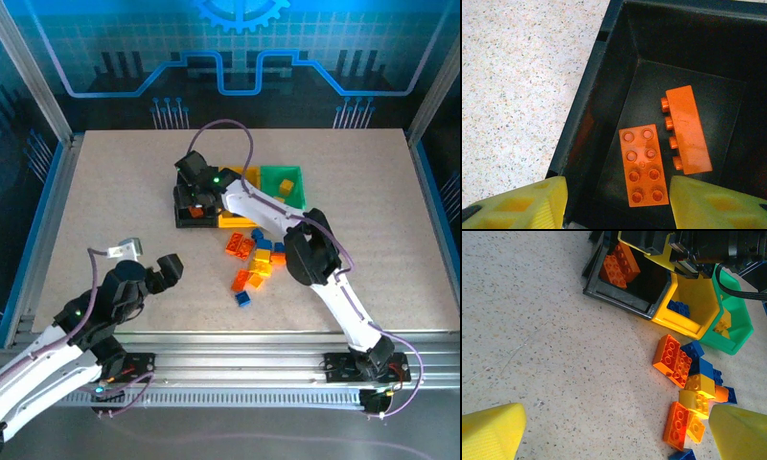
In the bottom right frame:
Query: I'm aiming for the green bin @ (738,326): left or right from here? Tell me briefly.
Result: Right!
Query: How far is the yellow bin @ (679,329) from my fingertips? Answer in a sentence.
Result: I estimate 27.1 cm.
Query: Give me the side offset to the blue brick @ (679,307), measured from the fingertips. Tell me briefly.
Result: Around 12.0 cm right.
